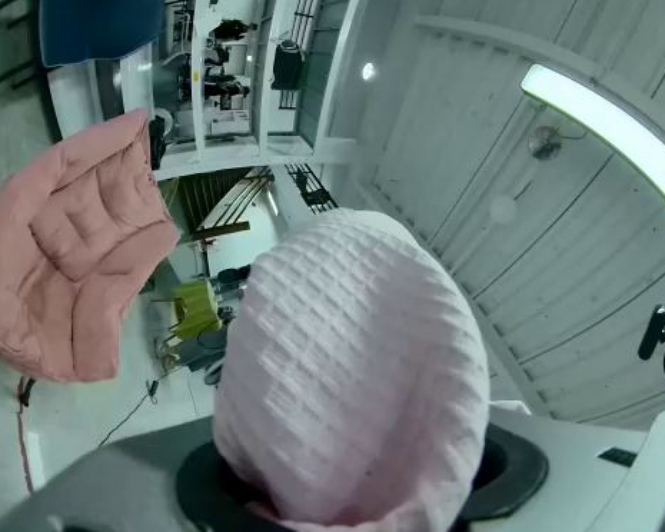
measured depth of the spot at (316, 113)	149.4cm.
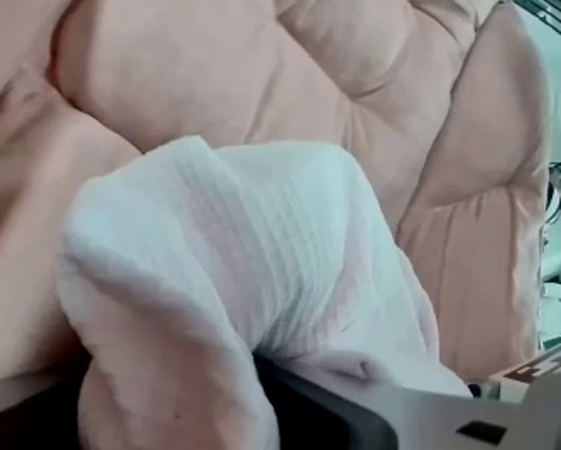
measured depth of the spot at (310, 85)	20.4cm.
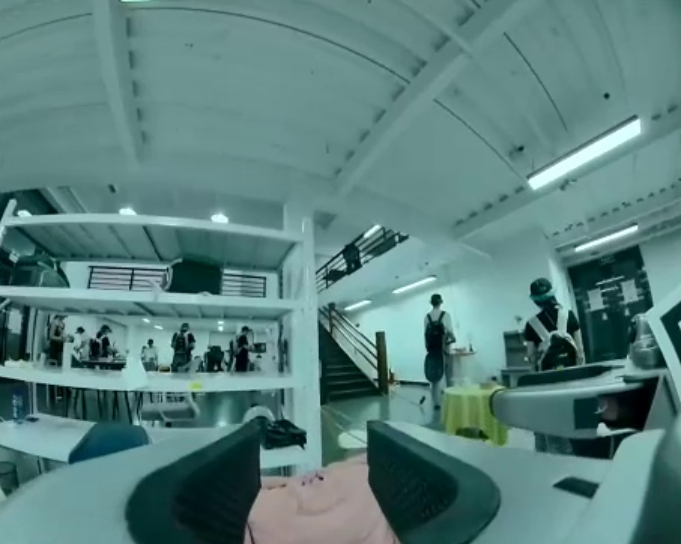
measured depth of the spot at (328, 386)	342.3cm.
